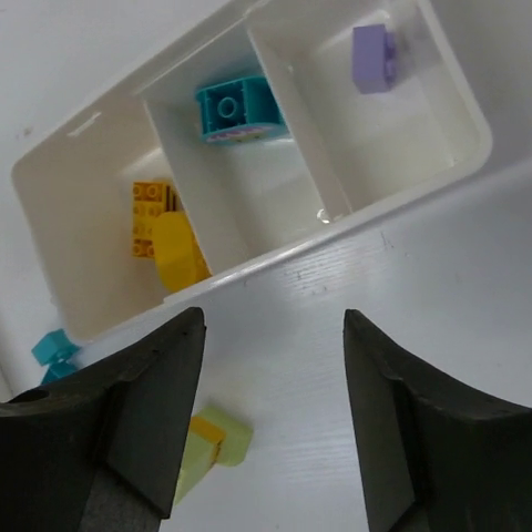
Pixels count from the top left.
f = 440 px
Query: If the teal plastic brick at pixel (53, 348) slid into the purple brick at pixel (374, 67), which way would the purple brick at pixel (374, 67) get knocked from the camera's view, right or left?
Result: right
Query: In a 180-degree rotated copy of this photo, is the gripper to the left of the purple brick at pixel (374, 67)?
Result: no
Query: Which edge of the photo, right or left, is the wide white plastic tray at pixel (359, 155) nearer to?
Result: right
Query: To tow the teal plastic brick at pixel (53, 348) further from the centre of the photo, which side of it should the rope be tied to, right or left?
Result: left
